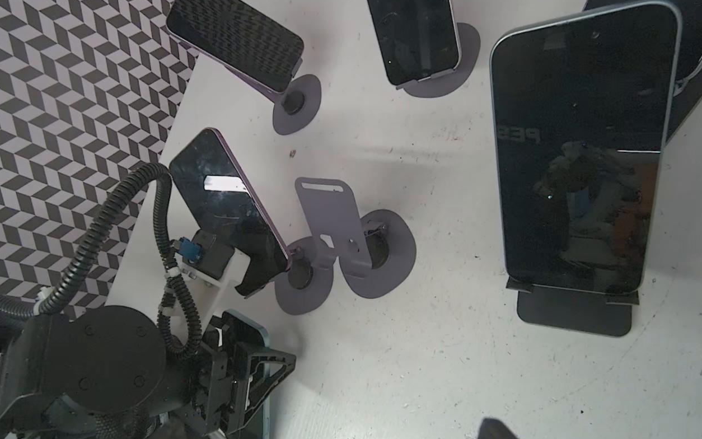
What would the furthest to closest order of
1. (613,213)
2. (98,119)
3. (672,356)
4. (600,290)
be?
1. (98,119)
2. (672,356)
3. (600,290)
4. (613,213)

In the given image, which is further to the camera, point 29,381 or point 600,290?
point 600,290

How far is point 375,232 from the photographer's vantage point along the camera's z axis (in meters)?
0.368

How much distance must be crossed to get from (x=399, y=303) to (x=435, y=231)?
0.069 meters

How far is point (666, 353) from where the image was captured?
0.859 feet

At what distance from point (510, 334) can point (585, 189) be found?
5.29 inches

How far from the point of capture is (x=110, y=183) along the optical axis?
63.1 centimetres

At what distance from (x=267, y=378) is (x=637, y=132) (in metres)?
0.318

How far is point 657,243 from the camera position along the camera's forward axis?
28.0cm

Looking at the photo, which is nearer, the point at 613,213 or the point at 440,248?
the point at 613,213

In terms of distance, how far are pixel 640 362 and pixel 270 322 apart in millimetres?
313

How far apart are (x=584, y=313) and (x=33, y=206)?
710 mm

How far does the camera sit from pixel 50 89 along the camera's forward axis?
0.535 meters

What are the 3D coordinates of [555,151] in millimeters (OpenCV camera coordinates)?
(102, -32, 206)

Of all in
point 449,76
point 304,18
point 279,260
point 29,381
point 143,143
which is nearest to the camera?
point 29,381

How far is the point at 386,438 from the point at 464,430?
65 mm

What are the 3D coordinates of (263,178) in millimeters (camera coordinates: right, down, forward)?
(-116, -50, 485)

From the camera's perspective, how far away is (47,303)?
196 mm

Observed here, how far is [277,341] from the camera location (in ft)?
1.318

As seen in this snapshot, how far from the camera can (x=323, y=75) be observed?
1.592 feet

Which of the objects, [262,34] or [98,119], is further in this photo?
[98,119]

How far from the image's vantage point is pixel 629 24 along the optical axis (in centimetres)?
16.8

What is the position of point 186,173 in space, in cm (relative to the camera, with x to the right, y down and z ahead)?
(-16.7, -4.3, 36.5)
